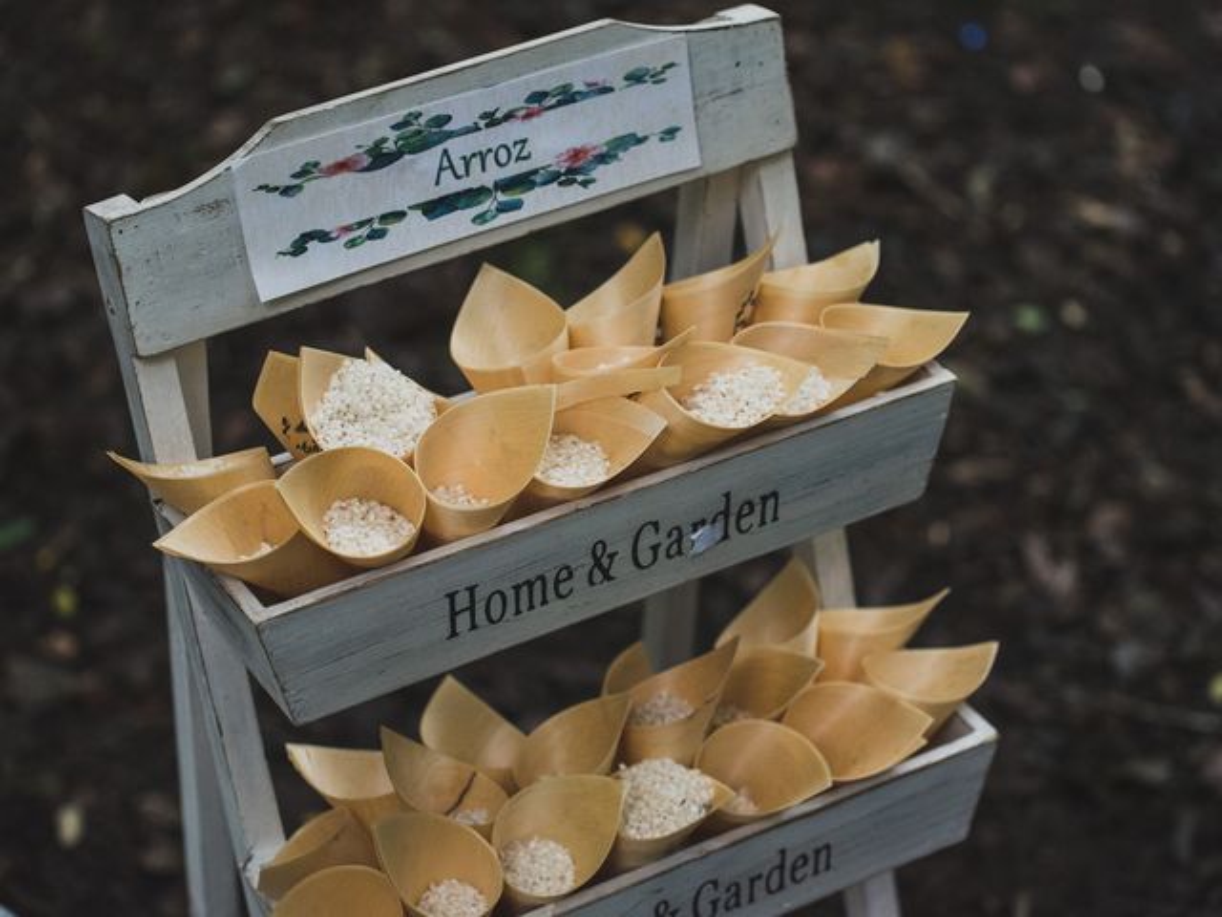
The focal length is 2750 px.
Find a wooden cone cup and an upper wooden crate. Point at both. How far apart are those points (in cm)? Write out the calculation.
Wooden cone cup: pixel (247, 537), depth ≈ 133.7 cm
Upper wooden crate: pixel (569, 549), depth ≈ 136.2 cm
Difference across the image ≈ 15.7 cm
Depth difference = 136.2 − 133.7 = 2.5 cm
Total distance = √(difference across the image² + depth difference²) = √(15.7² + 2.5²) = 15.9 cm
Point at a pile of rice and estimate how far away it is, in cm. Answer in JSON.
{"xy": [373, 409], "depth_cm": 137.7}
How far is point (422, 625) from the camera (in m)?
1.340
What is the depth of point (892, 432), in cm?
144.7
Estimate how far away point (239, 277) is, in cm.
133.8
